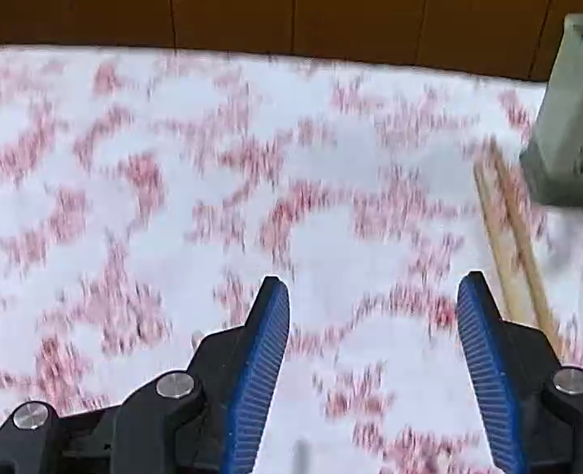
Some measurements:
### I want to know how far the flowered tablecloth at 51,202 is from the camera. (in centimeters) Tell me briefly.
The flowered tablecloth at 51,202 sits 28.2 cm from the camera.

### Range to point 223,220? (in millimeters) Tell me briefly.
Relative to the camera, point 223,220 sits at a depth of 277 mm.

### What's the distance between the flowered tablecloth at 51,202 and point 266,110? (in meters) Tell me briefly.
Going straight from the flowered tablecloth at 51,202 to point 266,110 covers 0.159 m.

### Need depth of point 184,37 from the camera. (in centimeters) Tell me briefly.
In camera coordinates, point 184,37 has a depth of 147.2 cm.

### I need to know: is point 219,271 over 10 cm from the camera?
yes

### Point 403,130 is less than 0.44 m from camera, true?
yes

